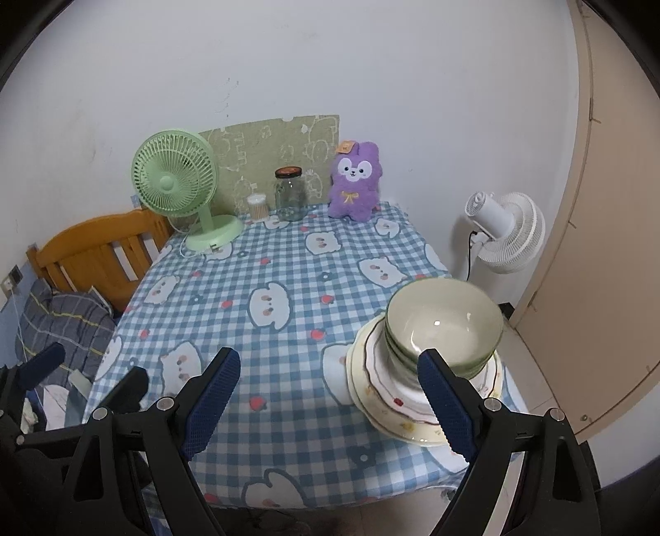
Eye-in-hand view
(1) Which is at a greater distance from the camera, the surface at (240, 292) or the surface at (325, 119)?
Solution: The surface at (325, 119).
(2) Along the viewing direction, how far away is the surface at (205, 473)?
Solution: 8.7 in.
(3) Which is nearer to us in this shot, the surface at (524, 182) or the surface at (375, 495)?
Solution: The surface at (375, 495).
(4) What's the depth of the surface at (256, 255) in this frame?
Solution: 22.3 in.
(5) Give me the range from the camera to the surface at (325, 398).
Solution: 12.1 in.
